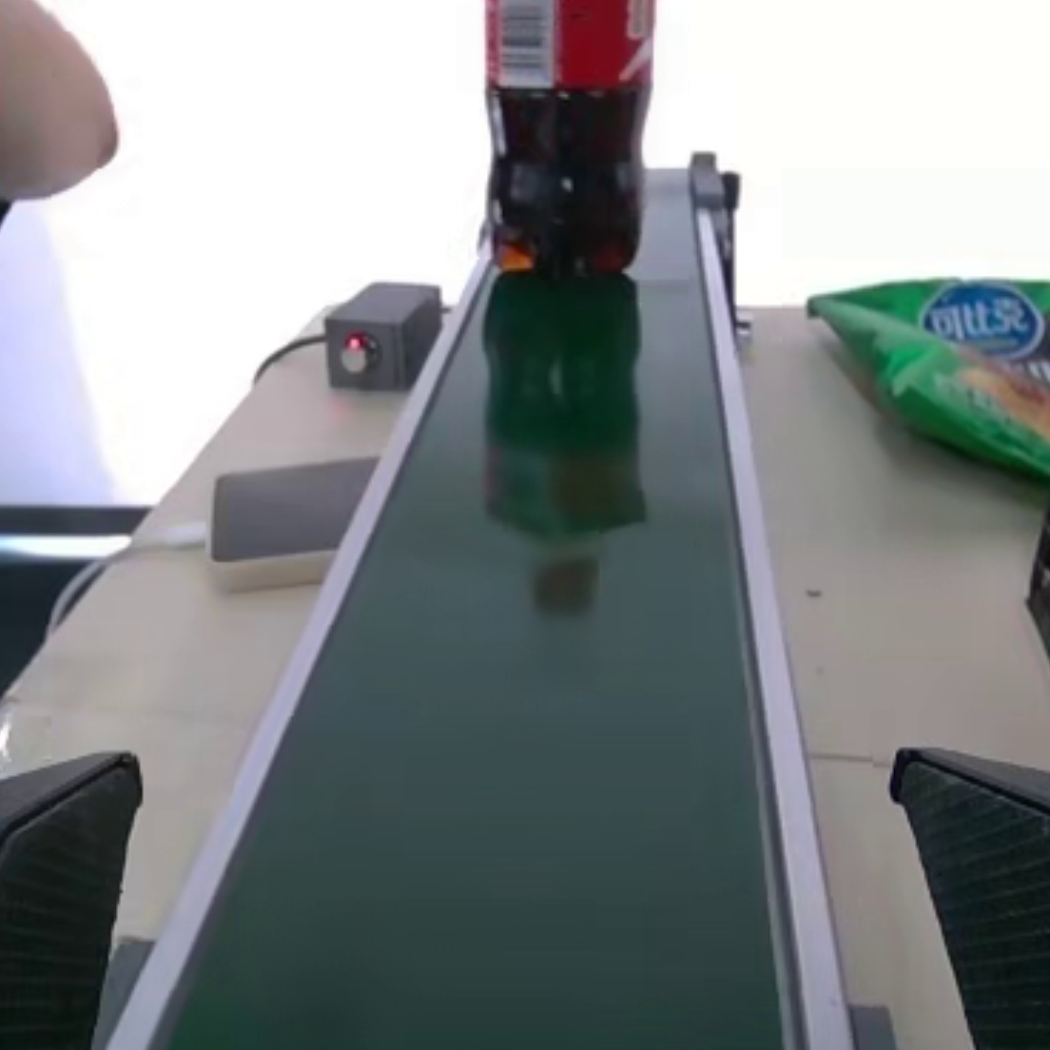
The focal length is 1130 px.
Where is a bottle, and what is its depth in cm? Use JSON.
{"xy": [566, 44], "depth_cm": 37.7}
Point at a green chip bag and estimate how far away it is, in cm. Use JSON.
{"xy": [971, 358], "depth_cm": 43.6}
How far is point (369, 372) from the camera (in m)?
0.549
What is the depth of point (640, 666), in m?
0.212
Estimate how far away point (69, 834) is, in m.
0.085
